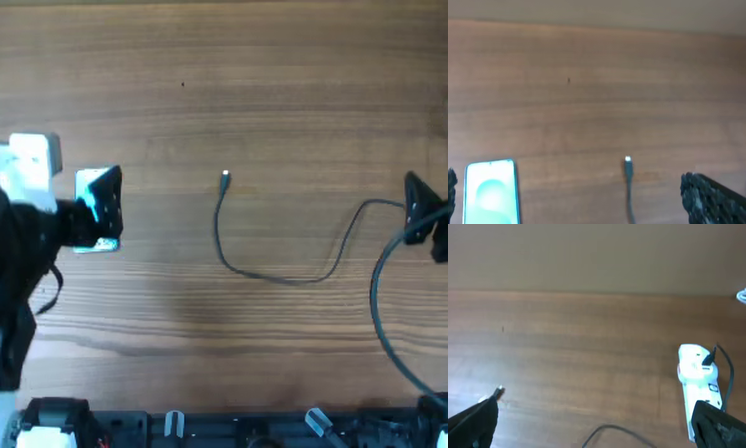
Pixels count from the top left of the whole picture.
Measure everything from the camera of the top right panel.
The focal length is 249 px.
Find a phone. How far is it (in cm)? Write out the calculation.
Location: (491, 203)
Opposite edges: (464, 196), (517, 196)
Span in pixels = 517 - 464 = 53 px
Physical span: about 7.1 cm
Distance from the camera = focal length * physical span / span in pixels = 249 * 7.1 / 53 = 33.4 cm
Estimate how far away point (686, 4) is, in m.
0.616
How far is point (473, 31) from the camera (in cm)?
53.6
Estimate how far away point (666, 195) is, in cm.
39.8
